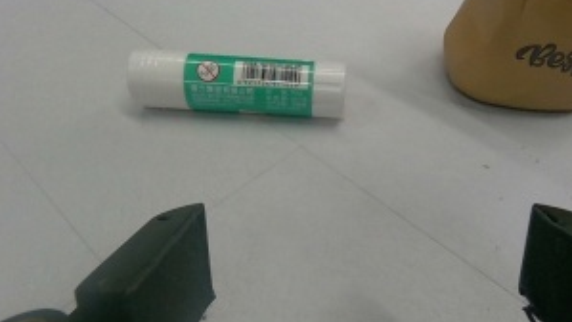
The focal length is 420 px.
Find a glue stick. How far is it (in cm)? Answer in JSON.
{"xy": [234, 83], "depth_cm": 18.2}
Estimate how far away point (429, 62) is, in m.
0.237
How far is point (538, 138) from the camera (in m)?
0.200
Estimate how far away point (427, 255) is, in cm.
15.5
